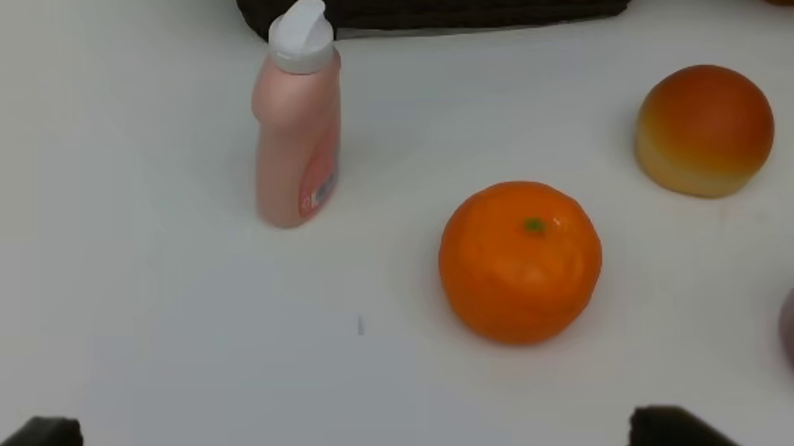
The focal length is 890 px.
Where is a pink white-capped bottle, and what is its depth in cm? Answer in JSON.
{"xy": [297, 121], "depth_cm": 39.6}
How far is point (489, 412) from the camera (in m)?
0.395
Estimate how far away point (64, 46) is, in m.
0.522
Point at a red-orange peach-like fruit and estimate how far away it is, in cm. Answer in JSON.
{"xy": [706, 132], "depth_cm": 44.7}
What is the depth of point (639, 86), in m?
0.516
